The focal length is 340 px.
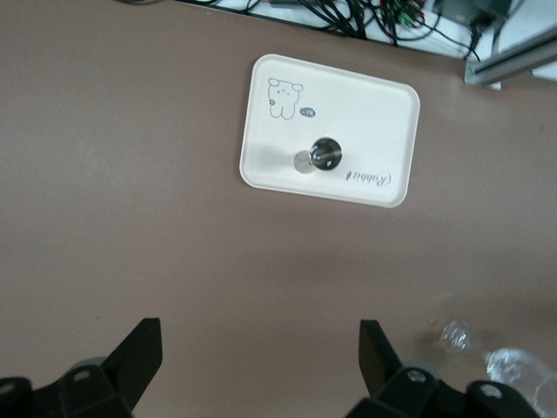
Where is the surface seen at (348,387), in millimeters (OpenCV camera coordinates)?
(127, 331, 633)

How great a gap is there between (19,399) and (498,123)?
30.85 inches

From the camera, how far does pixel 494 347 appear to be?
0.693 meters

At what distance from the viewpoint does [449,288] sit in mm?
661

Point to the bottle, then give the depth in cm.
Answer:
(327, 154), 46.4 cm

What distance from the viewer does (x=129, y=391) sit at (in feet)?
0.397

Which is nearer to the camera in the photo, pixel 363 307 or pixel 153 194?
pixel 153 194

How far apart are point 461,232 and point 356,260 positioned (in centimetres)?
22.5

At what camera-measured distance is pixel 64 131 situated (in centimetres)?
50.6

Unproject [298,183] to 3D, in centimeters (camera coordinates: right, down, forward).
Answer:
(3.0, -5.1, 58.1)

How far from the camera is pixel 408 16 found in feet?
1.960

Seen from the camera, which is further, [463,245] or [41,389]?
[463,245]

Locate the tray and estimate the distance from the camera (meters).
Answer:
(365, 97), 0.595 meters

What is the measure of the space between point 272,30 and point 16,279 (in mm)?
563

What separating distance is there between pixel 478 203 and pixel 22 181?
0.792 meters

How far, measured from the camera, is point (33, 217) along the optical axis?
0.507m

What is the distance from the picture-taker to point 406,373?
108 millimetres

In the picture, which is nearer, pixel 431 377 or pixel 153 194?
pixel 431 377

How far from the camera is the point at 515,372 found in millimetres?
550
